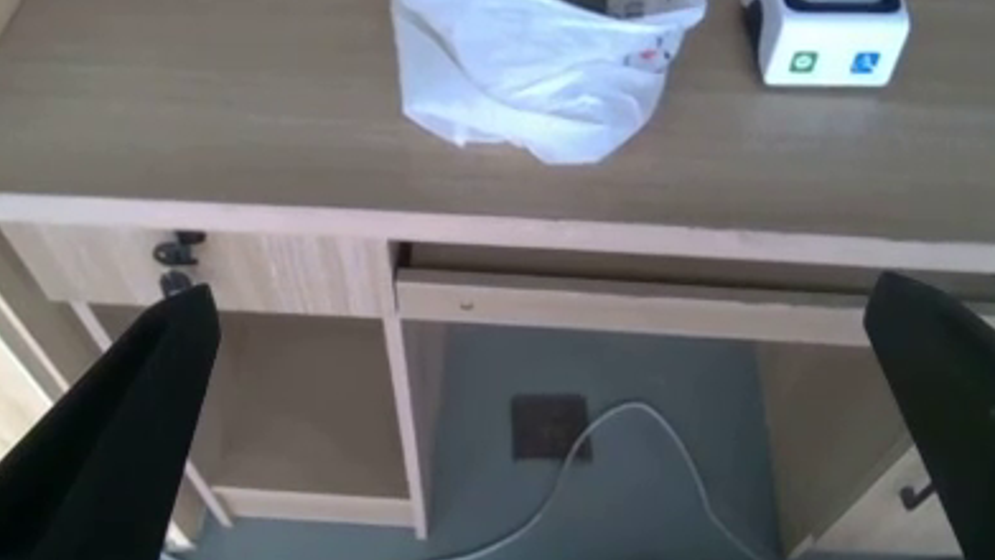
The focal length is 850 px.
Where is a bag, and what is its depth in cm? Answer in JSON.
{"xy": [522, 24], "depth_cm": 50.5}
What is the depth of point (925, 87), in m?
0.611
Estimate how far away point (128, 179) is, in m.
0.560
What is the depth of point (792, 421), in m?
1.112
